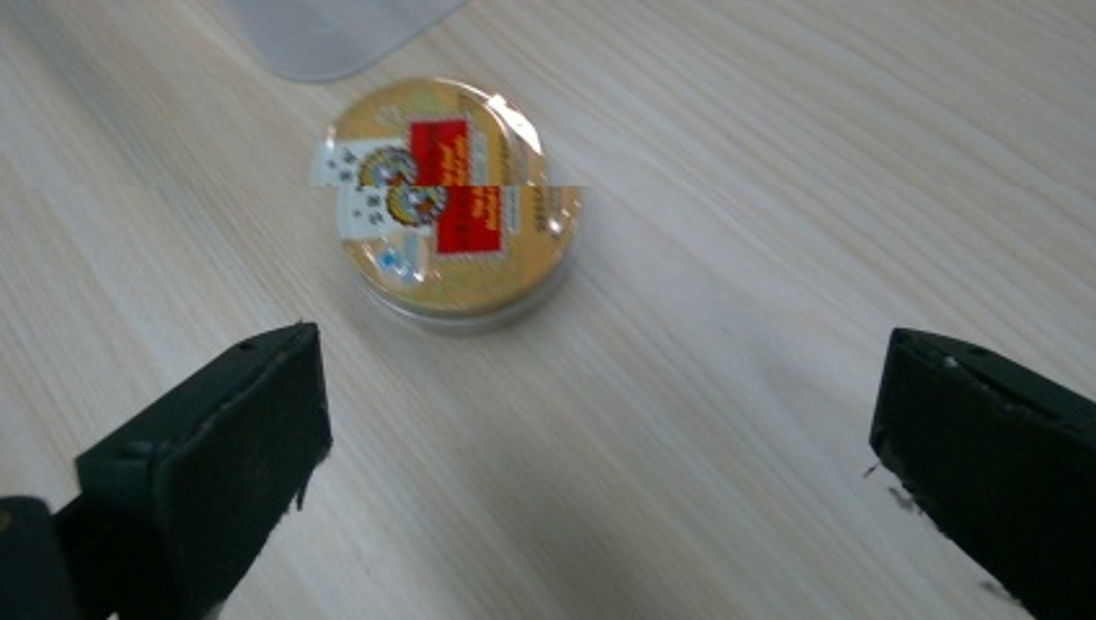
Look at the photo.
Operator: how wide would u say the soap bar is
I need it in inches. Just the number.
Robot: can't see any soap bar
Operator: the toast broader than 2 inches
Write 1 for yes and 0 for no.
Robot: not found
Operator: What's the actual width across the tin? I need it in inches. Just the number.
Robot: 2.6
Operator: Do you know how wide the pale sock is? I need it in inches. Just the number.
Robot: can't see any pale sock
